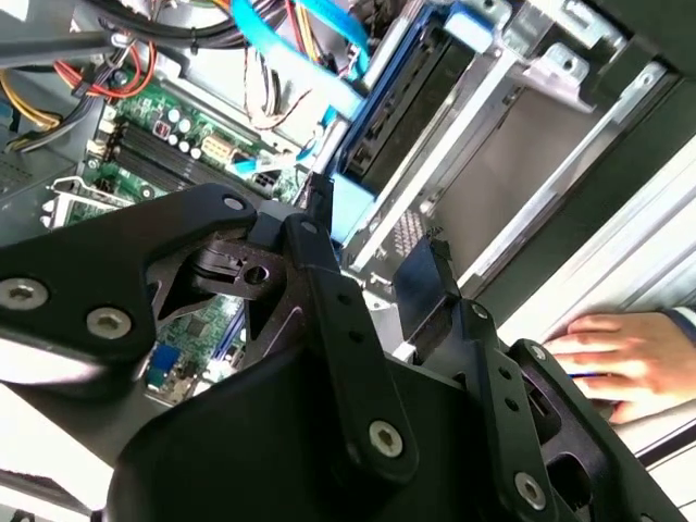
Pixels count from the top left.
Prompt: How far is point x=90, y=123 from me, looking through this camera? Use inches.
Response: 12.6

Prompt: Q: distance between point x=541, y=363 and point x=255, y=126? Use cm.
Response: 25.7

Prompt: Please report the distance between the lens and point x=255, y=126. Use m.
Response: 0.306

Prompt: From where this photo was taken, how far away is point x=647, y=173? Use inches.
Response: 5.9

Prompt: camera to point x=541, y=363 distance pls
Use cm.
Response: 11.2

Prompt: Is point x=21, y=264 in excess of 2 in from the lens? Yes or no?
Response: yes

